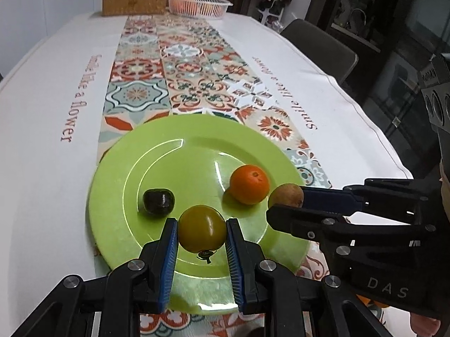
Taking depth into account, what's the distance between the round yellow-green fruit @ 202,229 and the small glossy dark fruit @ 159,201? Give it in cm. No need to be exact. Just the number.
8

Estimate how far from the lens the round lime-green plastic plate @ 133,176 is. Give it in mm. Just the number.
208

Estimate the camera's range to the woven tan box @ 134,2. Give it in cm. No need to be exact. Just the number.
61

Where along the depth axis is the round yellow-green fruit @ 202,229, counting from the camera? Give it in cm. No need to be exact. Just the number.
11

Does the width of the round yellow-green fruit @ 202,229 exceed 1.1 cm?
Yes.

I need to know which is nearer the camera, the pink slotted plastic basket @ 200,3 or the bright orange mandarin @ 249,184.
bright orange mandarin

